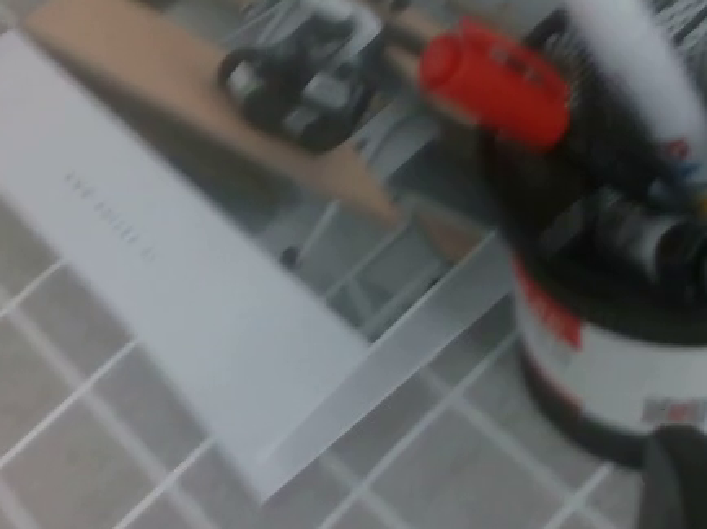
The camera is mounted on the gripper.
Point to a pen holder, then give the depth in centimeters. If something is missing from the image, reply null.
<685, 363>, 22.1 cm
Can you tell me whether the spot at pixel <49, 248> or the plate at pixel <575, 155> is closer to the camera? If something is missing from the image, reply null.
null
